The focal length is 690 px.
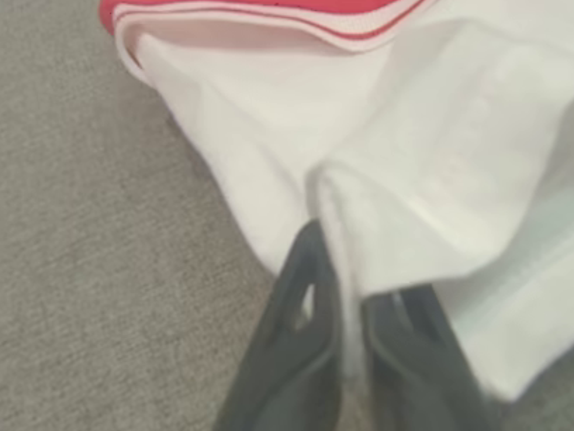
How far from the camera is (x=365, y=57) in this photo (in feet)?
0.545

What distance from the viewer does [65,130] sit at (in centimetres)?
21.0

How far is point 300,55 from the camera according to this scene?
0.173 meters

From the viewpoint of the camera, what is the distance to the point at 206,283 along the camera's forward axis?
16.6 centimetres

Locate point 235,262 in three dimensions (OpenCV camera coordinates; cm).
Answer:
(-1.2, 1.1, 16.7)

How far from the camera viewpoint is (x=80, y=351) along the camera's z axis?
16.3 centimetres

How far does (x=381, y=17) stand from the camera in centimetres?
17.3

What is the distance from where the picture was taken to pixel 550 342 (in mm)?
119

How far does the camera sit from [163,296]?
166 mm

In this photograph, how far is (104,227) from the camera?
18.4 cm
